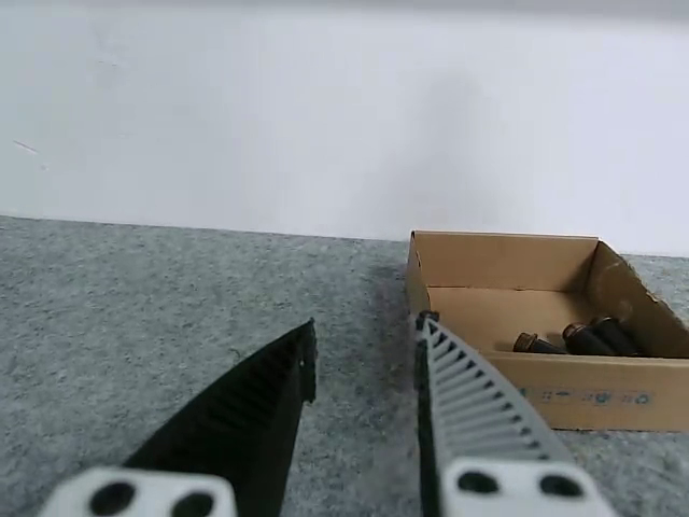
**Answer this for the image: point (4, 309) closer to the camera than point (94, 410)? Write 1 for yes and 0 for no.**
0

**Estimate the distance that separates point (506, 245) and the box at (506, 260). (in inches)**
0.5 in

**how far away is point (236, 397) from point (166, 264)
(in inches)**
13.7 in

